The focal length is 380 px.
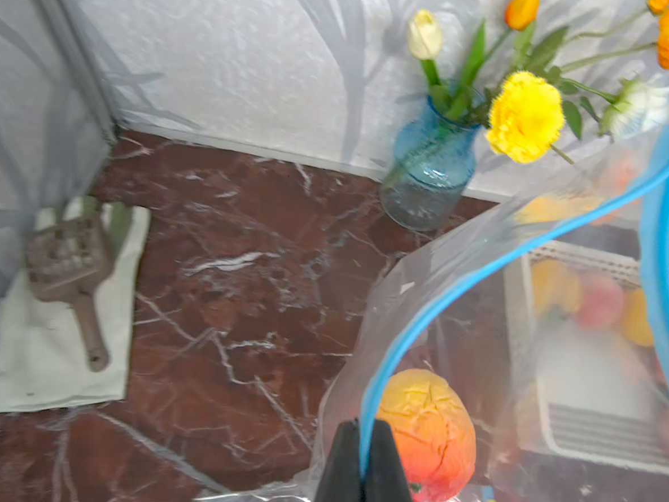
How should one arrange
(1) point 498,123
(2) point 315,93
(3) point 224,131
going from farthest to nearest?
(3) point 224,131 → (2) point 315,93 → (1) point 498,123

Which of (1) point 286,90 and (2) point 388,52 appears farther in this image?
(1) point 286,90

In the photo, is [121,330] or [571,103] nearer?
[571,103]

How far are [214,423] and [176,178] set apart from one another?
1.107 feet

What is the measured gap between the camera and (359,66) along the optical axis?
20.34 inches

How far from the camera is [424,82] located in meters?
0.522

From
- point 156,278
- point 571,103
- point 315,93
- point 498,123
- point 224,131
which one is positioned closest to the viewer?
point 498,123

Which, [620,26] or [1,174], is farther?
[1,174]

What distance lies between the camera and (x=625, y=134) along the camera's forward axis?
0.396 meters

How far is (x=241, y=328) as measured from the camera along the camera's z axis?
502 mm

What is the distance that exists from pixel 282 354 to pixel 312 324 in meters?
0.052

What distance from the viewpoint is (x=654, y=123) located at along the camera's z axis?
1.239ft

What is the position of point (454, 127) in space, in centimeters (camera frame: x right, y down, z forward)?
(14.8, -14.1, 44.6)

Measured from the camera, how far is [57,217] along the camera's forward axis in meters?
0.541

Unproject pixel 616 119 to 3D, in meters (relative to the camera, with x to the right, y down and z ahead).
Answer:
(0.321, -0.139, 0.396)

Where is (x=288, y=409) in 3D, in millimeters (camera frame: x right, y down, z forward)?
(-52, 172, 465)

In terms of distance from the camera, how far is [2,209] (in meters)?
0.501

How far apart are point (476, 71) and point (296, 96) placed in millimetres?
264

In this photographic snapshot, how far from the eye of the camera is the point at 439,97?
44.4 centimetres

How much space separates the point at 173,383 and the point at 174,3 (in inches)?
17.11

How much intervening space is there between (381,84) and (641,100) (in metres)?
0.316

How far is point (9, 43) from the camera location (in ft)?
1.501

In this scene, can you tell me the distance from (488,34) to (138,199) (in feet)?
1.715
